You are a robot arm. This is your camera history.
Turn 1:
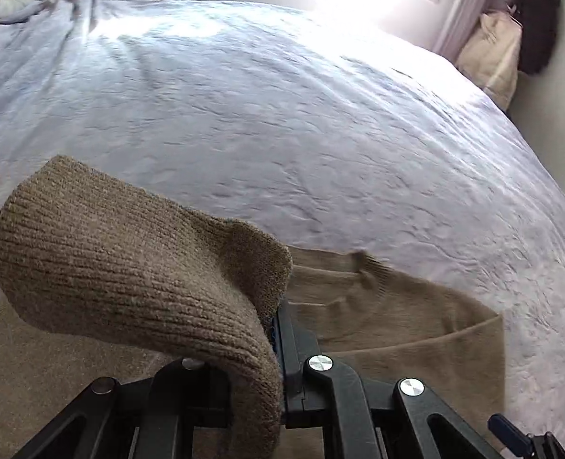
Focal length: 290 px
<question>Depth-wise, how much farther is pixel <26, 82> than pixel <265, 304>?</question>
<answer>About 24.9 cm further away.</answer>
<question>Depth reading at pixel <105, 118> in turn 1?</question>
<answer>It's 32.5 cm away.</answer>
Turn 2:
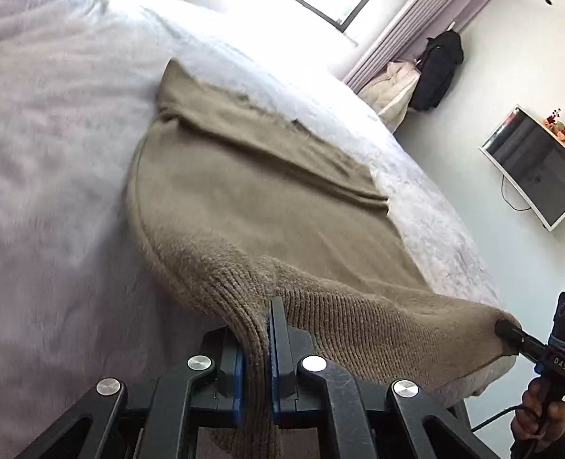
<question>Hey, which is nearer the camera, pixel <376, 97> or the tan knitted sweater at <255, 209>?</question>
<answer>It looks like the tan knitted sweater at <255, 209> is nearer.</answer>
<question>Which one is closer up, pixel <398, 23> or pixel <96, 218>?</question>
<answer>Closer: pixel <96, 218></answer>
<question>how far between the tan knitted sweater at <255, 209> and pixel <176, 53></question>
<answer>They're about 46.1 cm apart.</answer>
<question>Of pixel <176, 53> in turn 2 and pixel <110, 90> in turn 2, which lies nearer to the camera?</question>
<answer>Pixel <110, 90> in turn 2 is in front.</answer>
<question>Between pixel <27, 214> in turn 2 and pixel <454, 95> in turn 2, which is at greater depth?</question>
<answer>Pixel <454, 95> in turn 2 sits farther back.</answer>
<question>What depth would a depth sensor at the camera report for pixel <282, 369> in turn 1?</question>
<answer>Looks like 7.5 cm.</answer>
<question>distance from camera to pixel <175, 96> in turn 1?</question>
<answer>I'd say 37.9 cm.</answer>
